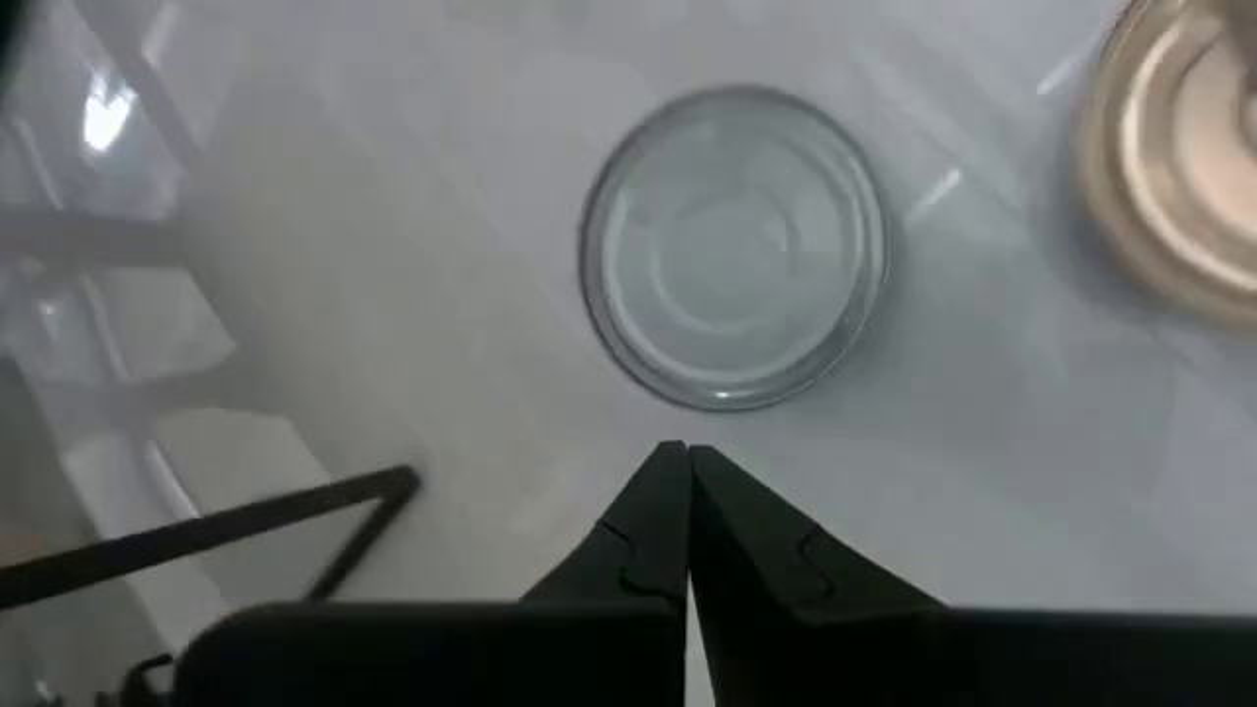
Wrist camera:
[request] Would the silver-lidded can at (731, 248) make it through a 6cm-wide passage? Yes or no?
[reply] no
